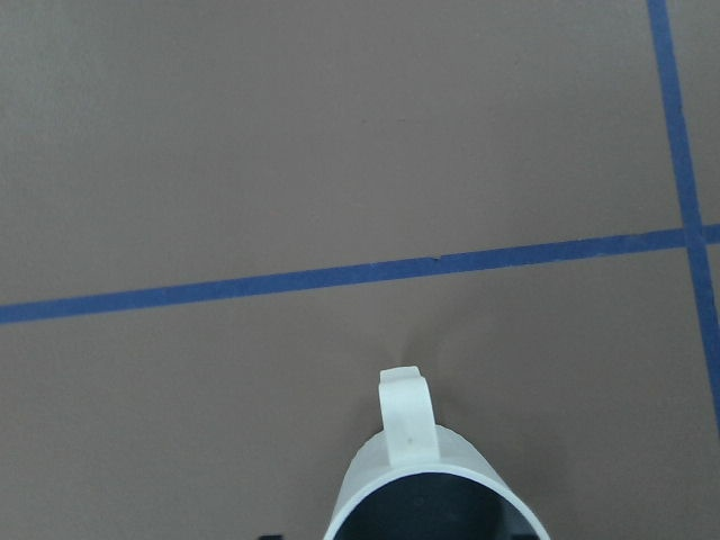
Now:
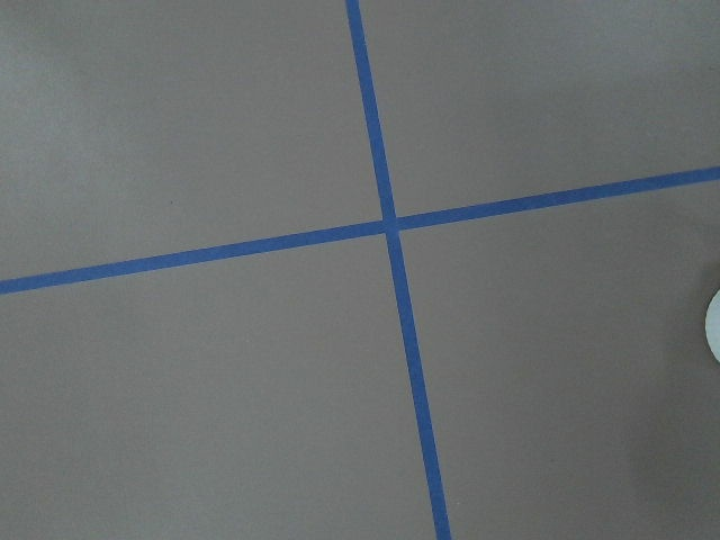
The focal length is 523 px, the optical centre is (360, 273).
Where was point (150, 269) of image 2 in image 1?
out of view
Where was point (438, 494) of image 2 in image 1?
out of view
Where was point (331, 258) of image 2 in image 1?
out of view
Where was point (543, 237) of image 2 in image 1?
[147, 348]
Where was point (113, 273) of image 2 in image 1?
out of view
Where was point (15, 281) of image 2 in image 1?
out of view
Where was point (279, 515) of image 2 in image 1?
out of view
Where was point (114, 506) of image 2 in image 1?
out of view
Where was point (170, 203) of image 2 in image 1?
out of view
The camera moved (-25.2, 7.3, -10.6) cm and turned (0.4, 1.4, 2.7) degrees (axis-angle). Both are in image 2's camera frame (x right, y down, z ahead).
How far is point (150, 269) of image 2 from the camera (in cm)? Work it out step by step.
In image 1: out of view, so can't triangulate
Depth: about 38.7 cm
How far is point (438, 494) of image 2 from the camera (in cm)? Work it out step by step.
In image 1: out of view, so can't triangulate
Depth: about 36.7 cm
